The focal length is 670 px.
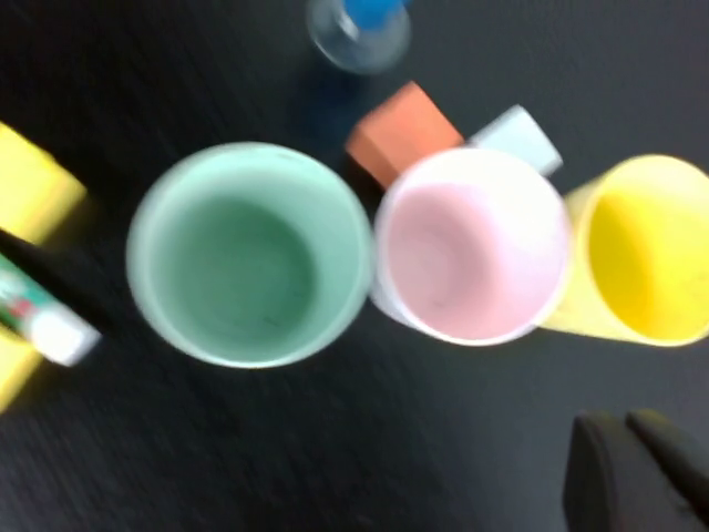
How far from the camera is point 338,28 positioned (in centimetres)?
35.3

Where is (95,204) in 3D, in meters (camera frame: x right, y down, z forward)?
(-0.121, -0.034, 0.326)

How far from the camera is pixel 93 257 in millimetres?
324

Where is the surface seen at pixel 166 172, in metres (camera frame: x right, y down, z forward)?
(-0.089, -0.050, 0.334)

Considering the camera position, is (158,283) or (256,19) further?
(256,19)

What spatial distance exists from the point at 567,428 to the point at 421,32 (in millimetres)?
225

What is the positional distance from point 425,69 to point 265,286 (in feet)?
0.504

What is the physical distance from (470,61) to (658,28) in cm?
11.7

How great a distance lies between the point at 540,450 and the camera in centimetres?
35.0

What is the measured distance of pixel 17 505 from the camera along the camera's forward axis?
1.013 ft

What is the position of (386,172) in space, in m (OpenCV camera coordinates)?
(0.020, -0.049, 0.323)

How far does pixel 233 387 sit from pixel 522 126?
19.0 cm

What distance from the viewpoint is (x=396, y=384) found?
1.127 feet

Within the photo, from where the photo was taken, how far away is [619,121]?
380 mm

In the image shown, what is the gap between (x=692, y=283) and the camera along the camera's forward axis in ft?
0.990

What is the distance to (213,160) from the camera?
0.769ft

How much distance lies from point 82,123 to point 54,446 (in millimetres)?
154

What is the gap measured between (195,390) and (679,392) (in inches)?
10.15

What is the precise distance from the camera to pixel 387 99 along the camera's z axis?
0.358 m
